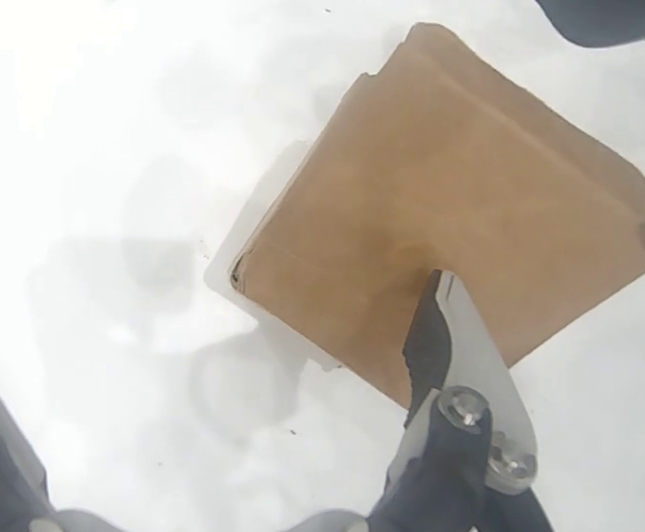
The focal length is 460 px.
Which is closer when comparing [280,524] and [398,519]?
[398,519]

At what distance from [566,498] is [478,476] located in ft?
0.708

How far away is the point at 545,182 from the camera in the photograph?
0.137m

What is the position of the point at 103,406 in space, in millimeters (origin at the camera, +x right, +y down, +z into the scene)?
(-104, 69, 207)

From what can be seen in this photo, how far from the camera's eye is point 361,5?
0.236m

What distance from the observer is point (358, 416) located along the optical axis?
0.233 m

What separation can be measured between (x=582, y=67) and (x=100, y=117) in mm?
247

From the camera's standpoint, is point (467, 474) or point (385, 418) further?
point (385, 418)

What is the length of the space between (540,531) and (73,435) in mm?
198

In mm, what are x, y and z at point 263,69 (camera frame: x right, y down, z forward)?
(-28, -98, 226)

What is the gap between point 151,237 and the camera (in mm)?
213

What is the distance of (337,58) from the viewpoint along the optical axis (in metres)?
0.233

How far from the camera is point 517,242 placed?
0.137 metres

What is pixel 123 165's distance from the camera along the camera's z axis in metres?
0.211

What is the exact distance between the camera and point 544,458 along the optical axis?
0.834ft

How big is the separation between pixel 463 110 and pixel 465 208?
26 mm

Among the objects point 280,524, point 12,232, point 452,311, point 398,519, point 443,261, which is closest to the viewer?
point 398,519

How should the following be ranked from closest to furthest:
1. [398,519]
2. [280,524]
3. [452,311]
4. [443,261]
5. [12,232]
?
[398,519]
[452,311]
[443,261]
[12,232]
[280,524]

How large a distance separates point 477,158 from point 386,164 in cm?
2.6

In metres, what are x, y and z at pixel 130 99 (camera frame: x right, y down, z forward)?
(-0.093, -0.083, 0.211)

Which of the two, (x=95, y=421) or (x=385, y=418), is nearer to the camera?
(x=95, y=421)

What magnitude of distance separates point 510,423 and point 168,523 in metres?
0.186

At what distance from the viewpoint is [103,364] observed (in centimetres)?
20.7
